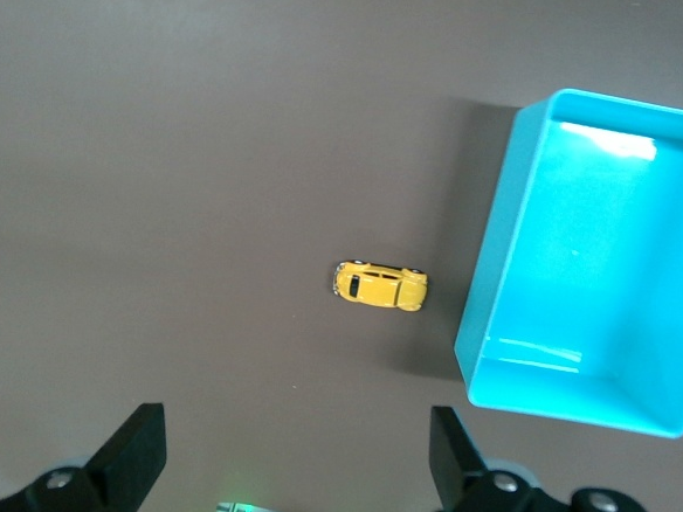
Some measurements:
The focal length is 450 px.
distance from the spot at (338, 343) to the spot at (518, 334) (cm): 22.1
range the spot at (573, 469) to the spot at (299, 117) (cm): 57.6
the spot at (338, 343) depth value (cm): 56.2
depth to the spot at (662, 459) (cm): 60.8
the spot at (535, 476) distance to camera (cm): 61.2
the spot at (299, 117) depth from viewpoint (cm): 49.4
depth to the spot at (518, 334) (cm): 55.9
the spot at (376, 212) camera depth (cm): 52.2
